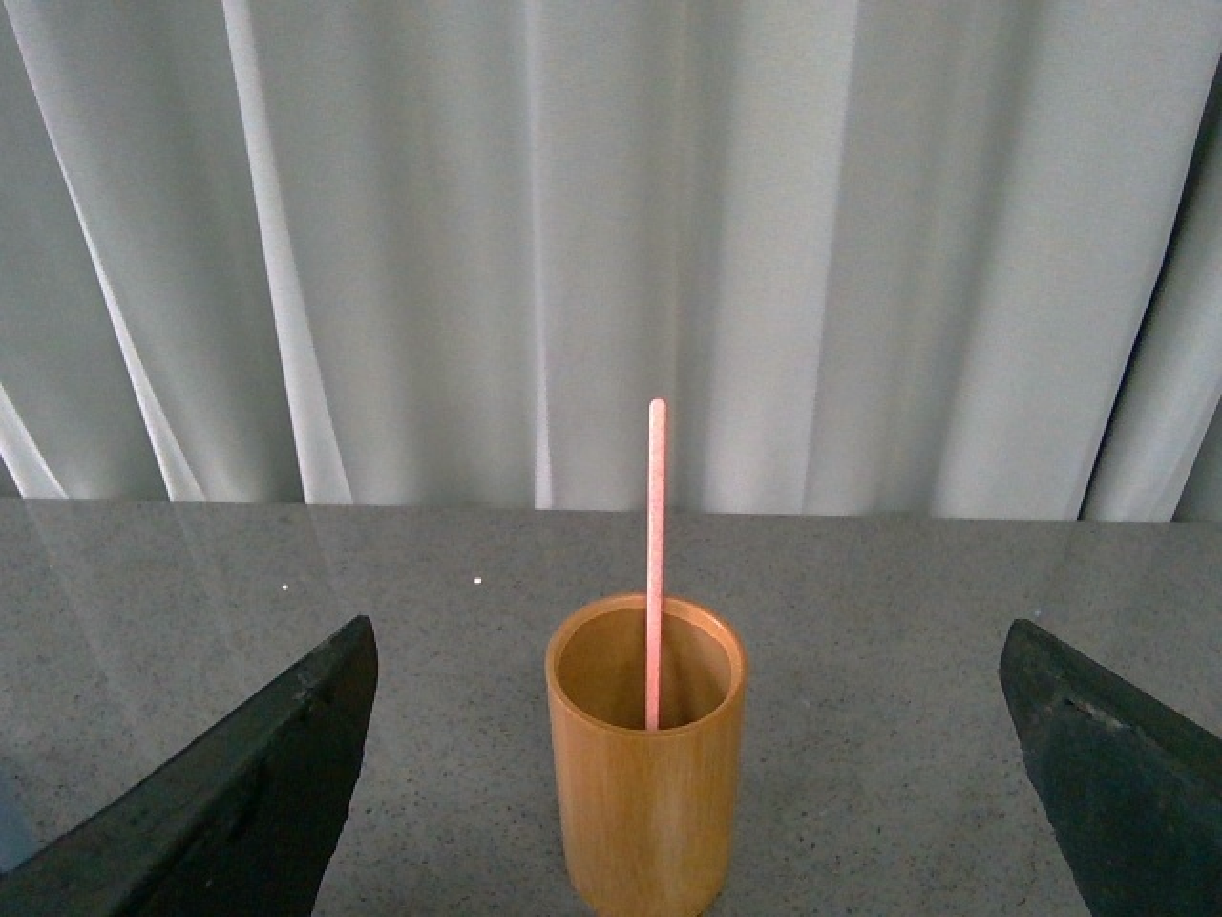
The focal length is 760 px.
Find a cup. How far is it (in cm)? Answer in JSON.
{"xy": [646, 797], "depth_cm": 29.6}
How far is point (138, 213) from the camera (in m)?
0.53
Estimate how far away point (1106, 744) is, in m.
0.08
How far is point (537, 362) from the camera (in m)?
0.59
